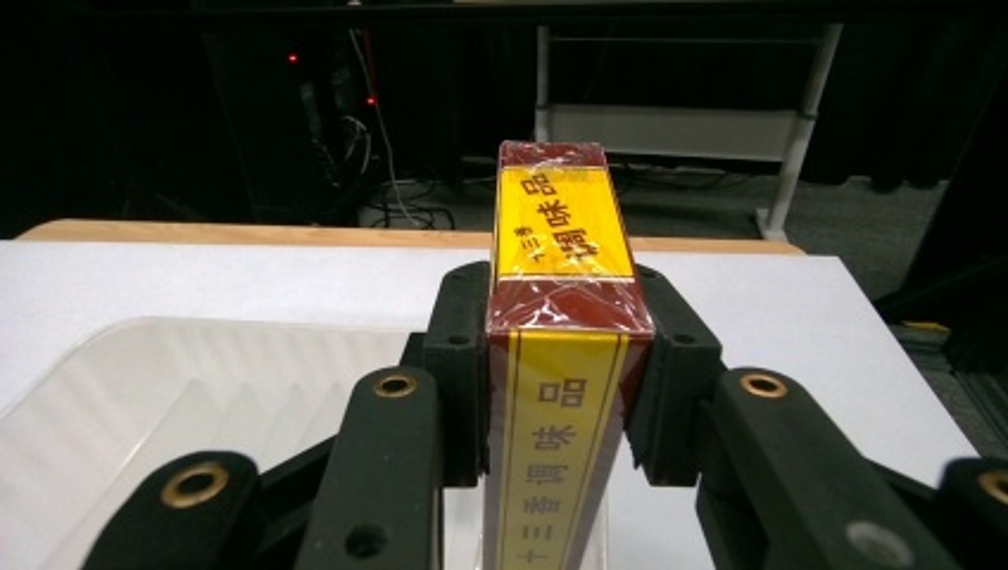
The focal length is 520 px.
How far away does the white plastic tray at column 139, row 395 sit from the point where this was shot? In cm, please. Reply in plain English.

The white plastic tray at column 139, row 395 appears at a camera distance of 25.3cm.

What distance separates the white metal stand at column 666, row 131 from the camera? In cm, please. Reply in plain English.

The white metal stand at column 666, row 131 has a depth from the camera of 163.3cm.

